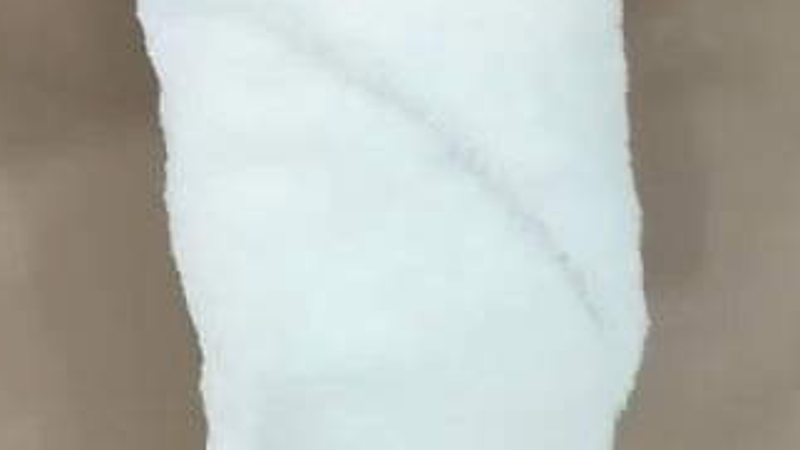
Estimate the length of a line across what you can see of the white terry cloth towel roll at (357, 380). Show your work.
True size ≈ 7.4 cm
Opposite edges: (203, 397), (643, 350)
Size in pixels = √((643 - 203)² + (397 - 350)²) = 443 px
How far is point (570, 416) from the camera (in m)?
0.14
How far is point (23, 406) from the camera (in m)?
0.20
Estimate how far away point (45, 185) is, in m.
0.19
